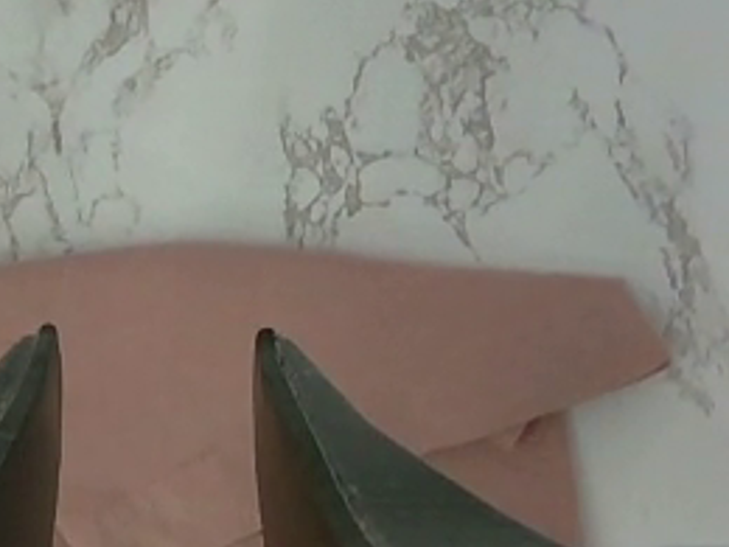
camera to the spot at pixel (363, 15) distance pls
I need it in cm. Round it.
Roughly 33 cm

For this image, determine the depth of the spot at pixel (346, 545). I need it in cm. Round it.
Roughly 8 cm

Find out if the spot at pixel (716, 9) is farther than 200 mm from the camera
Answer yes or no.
Yes

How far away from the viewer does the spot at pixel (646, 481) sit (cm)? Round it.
Roughly 31 cm

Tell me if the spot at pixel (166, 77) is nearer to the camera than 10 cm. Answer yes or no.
No

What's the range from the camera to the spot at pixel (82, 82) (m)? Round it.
Roughly 0.33 m

